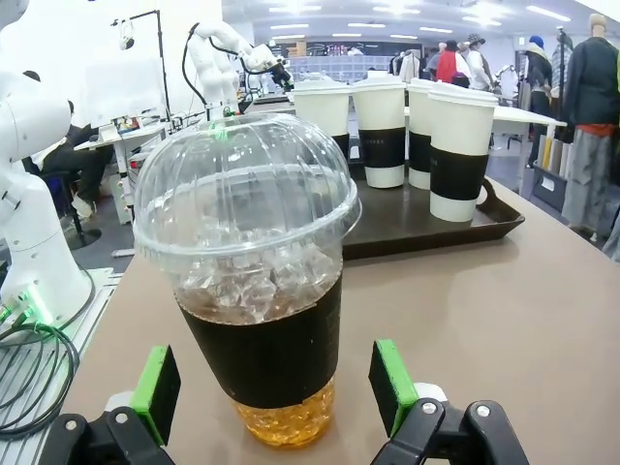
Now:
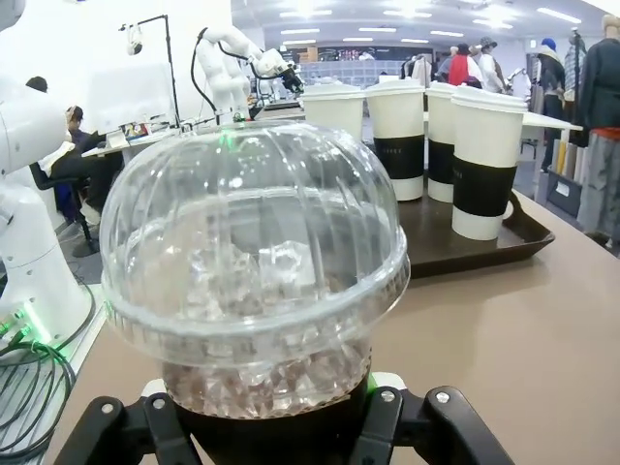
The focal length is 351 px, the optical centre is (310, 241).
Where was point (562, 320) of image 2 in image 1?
[528, 290]
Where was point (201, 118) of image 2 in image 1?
[191, 112]
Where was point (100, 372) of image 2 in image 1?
[111, 336]
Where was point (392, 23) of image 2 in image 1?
[381, 19]
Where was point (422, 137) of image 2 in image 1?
[403, 129]
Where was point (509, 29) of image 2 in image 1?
[497, 26]
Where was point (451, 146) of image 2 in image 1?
[428, 137]
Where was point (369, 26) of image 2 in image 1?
[358, 22]
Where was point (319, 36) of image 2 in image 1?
[308, 31]
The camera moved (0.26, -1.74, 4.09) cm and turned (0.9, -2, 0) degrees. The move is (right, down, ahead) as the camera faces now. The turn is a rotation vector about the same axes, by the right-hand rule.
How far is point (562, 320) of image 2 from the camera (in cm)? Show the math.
Match in image 1: (528, 290)
Lens distortion: too large to triangulate
Estimated depth ≈ 25.1 cm
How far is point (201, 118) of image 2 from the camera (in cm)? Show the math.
Match in image 1: (191, 112)
Lens distortion: too large to triangulate
Estimated depth ≈ 224.8 cm
